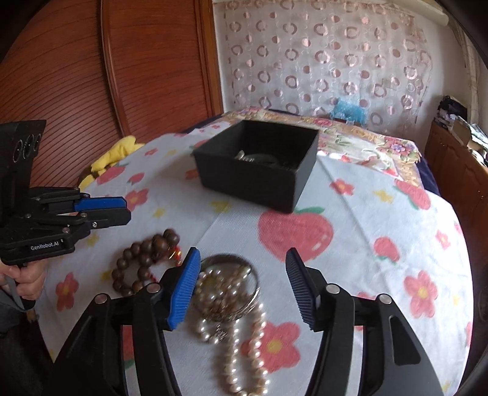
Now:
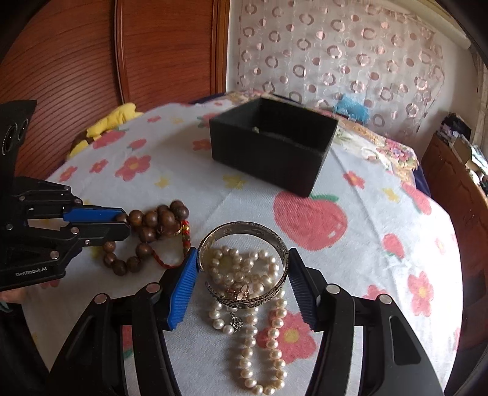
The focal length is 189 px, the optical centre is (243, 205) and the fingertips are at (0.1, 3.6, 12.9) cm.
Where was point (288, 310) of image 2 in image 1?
[269, 322]
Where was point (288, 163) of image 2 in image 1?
[266, 183]
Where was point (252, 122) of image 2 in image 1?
[237, 147]
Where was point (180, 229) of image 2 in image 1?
[172, 254]
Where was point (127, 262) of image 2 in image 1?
[132, 287]
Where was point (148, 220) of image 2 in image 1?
[145, 246]
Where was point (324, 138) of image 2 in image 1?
[302, 152]
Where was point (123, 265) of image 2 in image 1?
[130, 290]
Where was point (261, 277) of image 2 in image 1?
[241, 293]
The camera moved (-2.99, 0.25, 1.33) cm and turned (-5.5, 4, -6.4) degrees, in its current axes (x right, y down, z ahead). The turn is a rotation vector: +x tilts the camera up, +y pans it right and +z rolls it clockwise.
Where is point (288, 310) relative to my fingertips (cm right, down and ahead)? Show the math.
Same point in image 1: (269, 322)
Lens distortion: too large to triangulate
Depth: about 11.8 cm
Right of the camera: about 3.3 cm
Down from the camera: about 7.7 cm
Offset = (right, down, depth) - fingertips = (3.3, 7.7, 11.8) - (0.1, 3.6, 12.9) = (3.2, 4.1, -1.1) cm
Between the fingers? no
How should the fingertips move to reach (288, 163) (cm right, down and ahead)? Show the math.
Same point in image 1: (266, 183)
Lens distortion: small
Corrected for the turn = (266, 183) rotated by (5.5, -4, 6.4) degrees = (256, 167)
Shift in x = 256 - 288 = -32 px
Pixels from centre = 256 - 243 = 13 px
Depth = (focal length * move right - pixels from centre * move ahead) / shift = (189 * (-2.99) - 13 * 1.33) / (-32) = (-565.11 - 17.29) / (-32) = -582.4 / (-32) = 18.2 cm
Right of the camera: about 4.5 cm
Down from the camera: about -4.2 cm
Offset = (right, down, depth) - fingertips = (4.5, -4.2, 18.2) - (0.1, 3.6, 12.9) = (4.4, -7.8, 5.3) cm
Between the fingers? no
